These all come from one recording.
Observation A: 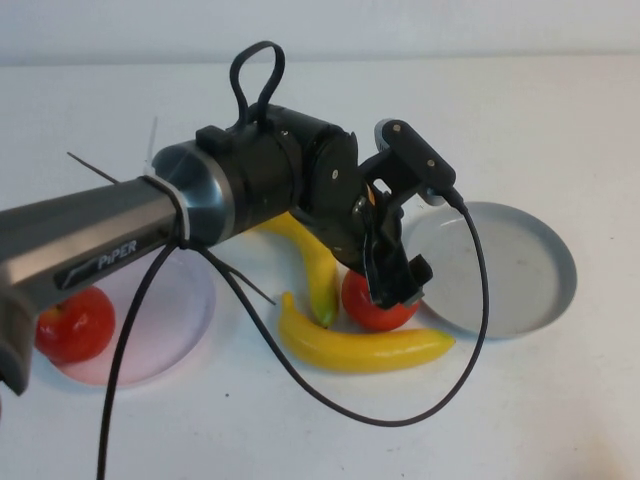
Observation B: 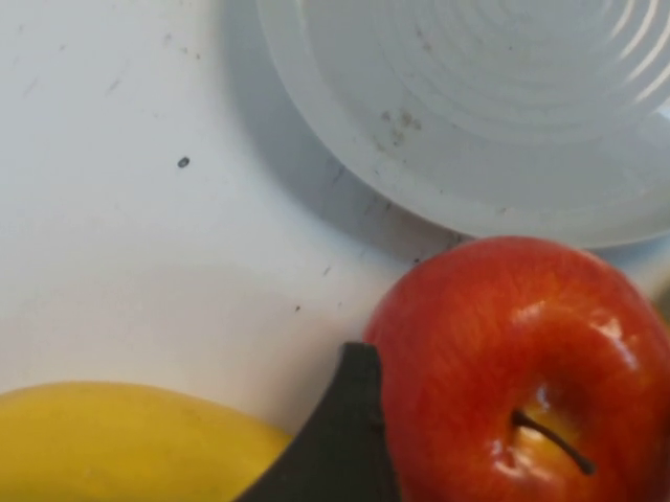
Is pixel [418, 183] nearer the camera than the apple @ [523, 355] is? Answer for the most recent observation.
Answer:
No.
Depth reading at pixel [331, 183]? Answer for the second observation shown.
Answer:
9 in.
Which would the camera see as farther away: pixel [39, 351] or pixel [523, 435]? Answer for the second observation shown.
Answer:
Pixel [39, 351].
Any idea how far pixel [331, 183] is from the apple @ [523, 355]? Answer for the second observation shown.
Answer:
4 in.
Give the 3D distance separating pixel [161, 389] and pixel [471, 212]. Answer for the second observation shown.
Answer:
5 in.
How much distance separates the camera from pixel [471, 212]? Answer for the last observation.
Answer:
9 in.
